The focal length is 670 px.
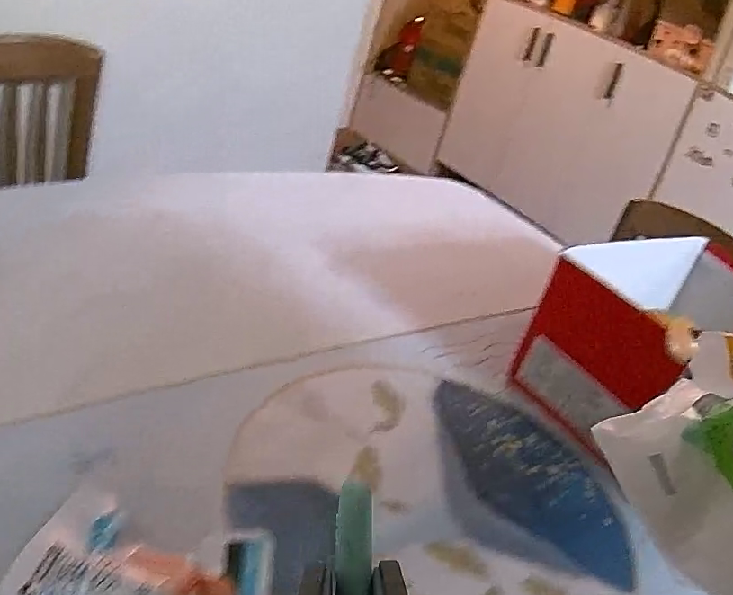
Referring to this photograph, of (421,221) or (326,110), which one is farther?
(326,110)

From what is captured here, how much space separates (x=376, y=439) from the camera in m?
0.401

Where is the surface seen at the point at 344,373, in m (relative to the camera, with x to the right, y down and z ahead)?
(-0.015, 0.051, 0.450)

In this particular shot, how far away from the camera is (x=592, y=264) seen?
1.594ft

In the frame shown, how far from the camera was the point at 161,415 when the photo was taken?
36.7 centimetres

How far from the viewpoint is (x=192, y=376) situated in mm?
405

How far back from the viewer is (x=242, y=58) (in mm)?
1322

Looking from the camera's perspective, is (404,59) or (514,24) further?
(404,59)

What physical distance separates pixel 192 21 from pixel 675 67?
165.6 centimetres

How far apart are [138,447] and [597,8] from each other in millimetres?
2771

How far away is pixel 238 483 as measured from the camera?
33.9 centimetres

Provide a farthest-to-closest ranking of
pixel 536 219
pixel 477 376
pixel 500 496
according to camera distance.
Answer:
pixel 536 219
pixel 477 376
pixel 500 496

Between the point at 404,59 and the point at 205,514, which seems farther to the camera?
the point at 404,59

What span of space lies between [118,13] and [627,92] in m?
1.781

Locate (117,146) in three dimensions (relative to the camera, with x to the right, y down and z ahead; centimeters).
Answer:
(-48.5, -31.4, 125.2)

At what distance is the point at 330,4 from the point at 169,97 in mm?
401

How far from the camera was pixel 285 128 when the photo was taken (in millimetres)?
1492

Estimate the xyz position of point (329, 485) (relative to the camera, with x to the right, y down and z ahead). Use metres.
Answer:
(-0.020, 0.102, 0.357)

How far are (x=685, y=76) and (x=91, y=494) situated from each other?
230.5cm

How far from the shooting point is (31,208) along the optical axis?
53.5 centimetres

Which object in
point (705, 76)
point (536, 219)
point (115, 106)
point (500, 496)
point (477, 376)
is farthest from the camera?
point (536, 219)

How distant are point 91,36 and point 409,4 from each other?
2.376 metres

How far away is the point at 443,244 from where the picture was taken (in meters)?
0.687
